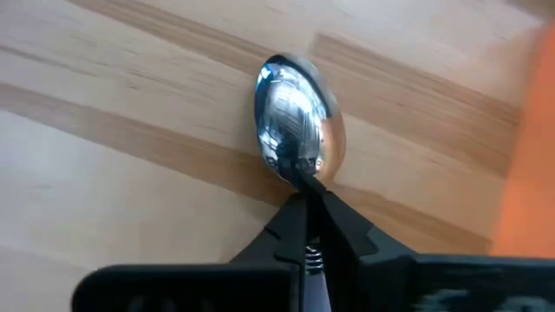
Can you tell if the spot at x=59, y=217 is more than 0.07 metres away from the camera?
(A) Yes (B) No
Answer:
(A) Yes
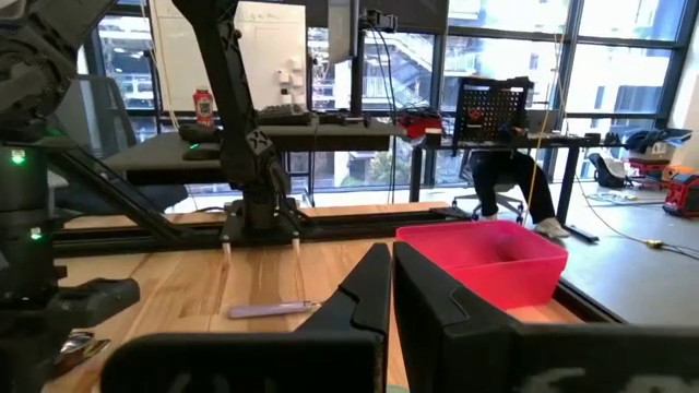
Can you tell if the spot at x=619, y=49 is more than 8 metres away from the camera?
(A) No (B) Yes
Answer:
(A) No
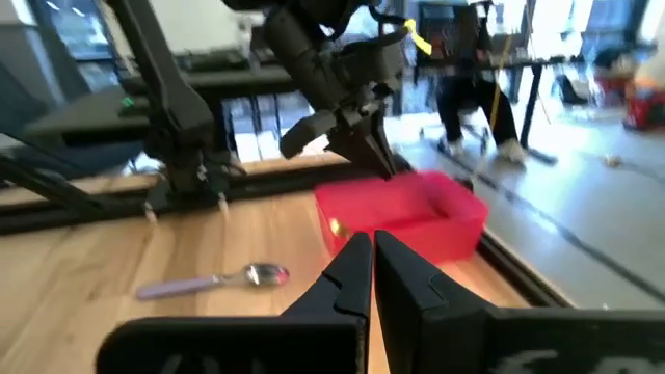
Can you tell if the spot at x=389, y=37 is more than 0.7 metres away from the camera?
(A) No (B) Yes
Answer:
(A) No
